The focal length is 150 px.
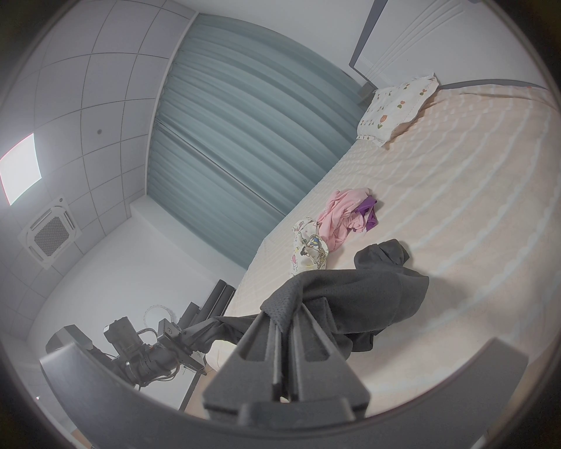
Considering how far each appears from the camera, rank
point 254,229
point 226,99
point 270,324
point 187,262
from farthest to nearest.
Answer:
point 187,262, point 254,229, point 226,99, point 270,324

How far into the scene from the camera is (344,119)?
4.150 ft

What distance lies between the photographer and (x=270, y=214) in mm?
2127

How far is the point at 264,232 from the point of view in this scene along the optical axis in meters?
2.36

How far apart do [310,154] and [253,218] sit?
1207 mm

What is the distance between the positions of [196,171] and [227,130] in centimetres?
82.3

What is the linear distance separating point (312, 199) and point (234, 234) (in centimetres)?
174.9

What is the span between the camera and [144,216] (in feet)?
7.68

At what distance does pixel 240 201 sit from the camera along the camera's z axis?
2124 mm

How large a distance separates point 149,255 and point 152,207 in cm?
97.3

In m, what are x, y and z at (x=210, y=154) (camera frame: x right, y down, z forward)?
(-0.927, -0.942, 1.811)

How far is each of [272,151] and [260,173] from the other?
1.040 feet

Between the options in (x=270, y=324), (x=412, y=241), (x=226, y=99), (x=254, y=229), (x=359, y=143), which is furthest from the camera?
(x=254, y=229)

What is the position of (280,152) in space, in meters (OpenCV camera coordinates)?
(0.009, -0.819, 1.615)

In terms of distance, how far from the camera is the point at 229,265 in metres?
2.93

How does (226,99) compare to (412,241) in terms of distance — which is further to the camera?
(226,99)

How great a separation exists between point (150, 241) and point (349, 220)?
11.338 feet

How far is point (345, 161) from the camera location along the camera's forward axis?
101.6cm

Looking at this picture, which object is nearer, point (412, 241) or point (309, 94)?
point (412, 241)

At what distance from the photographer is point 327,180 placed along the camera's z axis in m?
1.18

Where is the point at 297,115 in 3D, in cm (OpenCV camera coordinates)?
(18.6, -113.5, 134.7)

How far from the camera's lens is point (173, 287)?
2291 mm

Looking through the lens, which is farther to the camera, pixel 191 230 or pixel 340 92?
pixel 191 230
